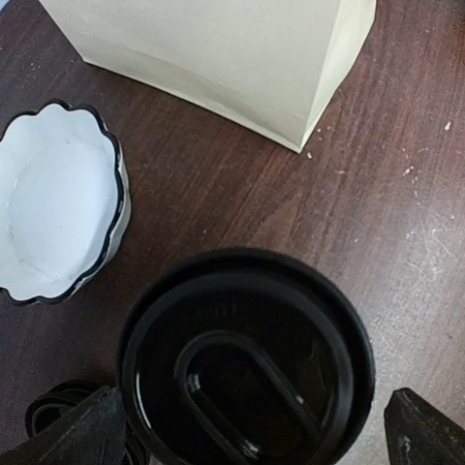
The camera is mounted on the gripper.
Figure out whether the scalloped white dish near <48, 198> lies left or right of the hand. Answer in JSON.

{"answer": "left"}

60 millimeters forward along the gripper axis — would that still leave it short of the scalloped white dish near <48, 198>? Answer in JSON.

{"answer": true}

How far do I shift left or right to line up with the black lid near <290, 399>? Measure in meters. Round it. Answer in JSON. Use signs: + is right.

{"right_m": 0.01}

